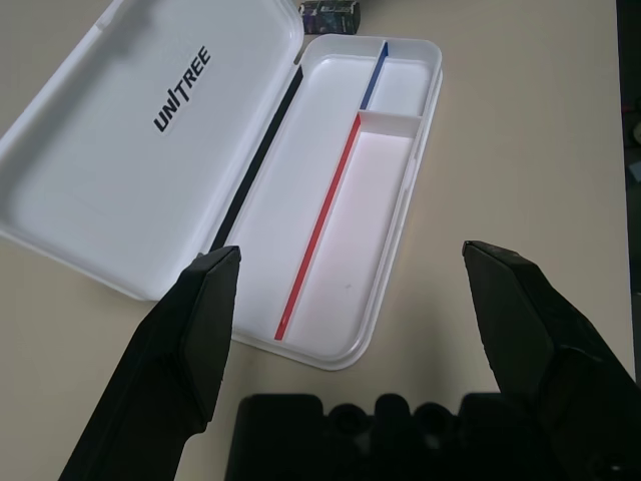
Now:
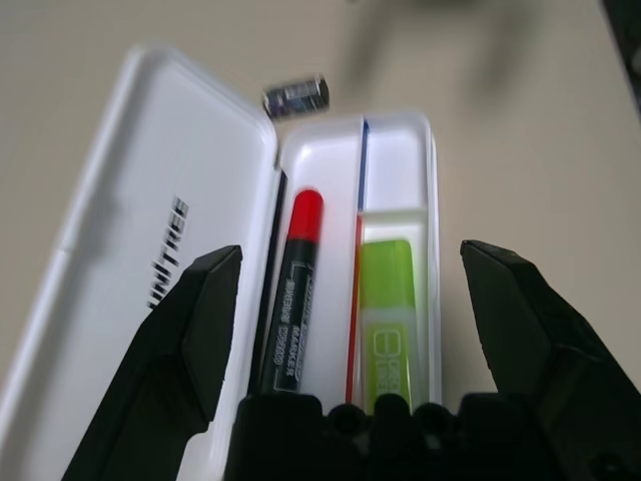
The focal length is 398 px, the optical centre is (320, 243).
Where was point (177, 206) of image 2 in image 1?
[201, 52]
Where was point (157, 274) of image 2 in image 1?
[169, 99]
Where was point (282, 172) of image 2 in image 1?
[300, 69]
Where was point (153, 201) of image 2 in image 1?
[182, 37]
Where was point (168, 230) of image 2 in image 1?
[188, 69]
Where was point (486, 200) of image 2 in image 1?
[474, 130]
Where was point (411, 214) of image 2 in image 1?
[405, 122]
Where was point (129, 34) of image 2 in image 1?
out of view
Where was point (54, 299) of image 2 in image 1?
[78, 70]
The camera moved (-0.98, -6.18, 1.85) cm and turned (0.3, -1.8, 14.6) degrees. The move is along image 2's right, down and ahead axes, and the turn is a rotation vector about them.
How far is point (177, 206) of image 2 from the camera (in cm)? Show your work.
In image 1: (201, 52)
Lens distortion: small
Corrected for the turn = (201, 52) rotated by (-0.3, 1.8, -14.6) degrees = (171, 91)
Shift in y = 91 − 206 = -115 px
Pixels from centre = 91 − 243 = -152 px
Depth = (focal length × move down − pixels from centre × move ahead) / shift = (398 × (-6.18) − (-152) × 1.85) / (-115) = (-2459.64 − (-281.2)) / (-115) = -2178.44 / (-115) = 18.9 cm
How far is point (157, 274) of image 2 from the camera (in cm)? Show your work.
In image 1: (169, 99)
Lens distortion: small
Corrected for the turn = (169, 99) rotated by (-0.3, 1.8, -14.6) degrees = (153, 144)
Shift in y = 144 − 274 = -130 px
Pixels from centre = 144 − 243 = -99 px
Depth = (focal length × move down − pixels from centre × move ahead) / shift = (398 × (-6.18) − (-99) × 1.85) / (-130) = (-2459.64 − (-183.15)) / (-130) = -2276.49 / (-130) = 17.5 cm
